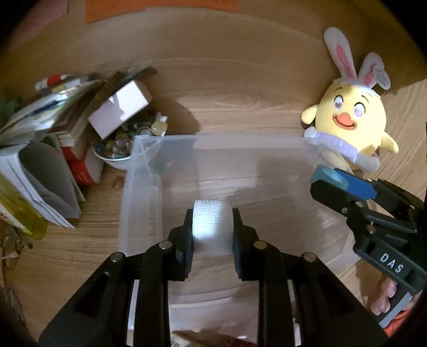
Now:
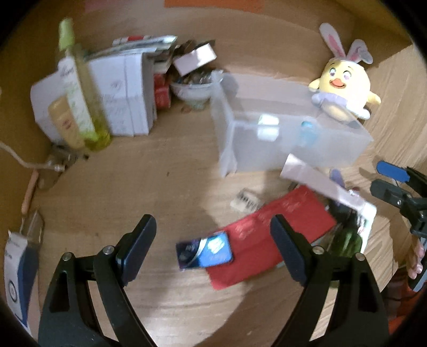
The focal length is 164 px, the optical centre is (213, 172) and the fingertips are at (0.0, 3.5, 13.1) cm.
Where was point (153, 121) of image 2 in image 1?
[79, 205]
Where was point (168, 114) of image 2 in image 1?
[99, 190]
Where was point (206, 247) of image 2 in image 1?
out of view
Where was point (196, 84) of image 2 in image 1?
[119, 154]
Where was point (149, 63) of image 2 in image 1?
[50, 138]
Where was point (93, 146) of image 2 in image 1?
[32, 236]
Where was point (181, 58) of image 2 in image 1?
[99, 111]
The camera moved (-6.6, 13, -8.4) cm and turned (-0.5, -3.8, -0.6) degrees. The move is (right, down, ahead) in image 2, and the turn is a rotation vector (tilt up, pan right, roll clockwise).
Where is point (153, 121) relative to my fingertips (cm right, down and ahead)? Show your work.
Same point in image 1: (79, 205)
Lens distortion: too large to triangulate
Estimated depth ≈ 27.0 cm
Right of the camera ≈ -10.7 cm
Down from the camera ≈ -9.1 cm
Offset = (right, down, depth) - fingertips = (-10.7, -9.1, 27.0) - (0.0, 3.5, 13.1) = (-10.7, -12.6, 13.9) cm
If I closed now, would that point be between the fingertips? no
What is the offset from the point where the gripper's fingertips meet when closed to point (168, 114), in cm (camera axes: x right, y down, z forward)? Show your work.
Same point in image 1: (99, 190)
Lens distortion: too large to triangulate
Estimated depth ≈ 28.5 cm
Right of the camera ≈ -8.3 cm
Down from the camera ≈ -10.7 cm
Offset = (right, down, depth) - fingertips = (-8.3, -10.7, 28.5) - (0.0, 3.5, 13.1) = (-8.3, -14.2, 15.4) cm
If I closed now, would that point be between the fingertips? no
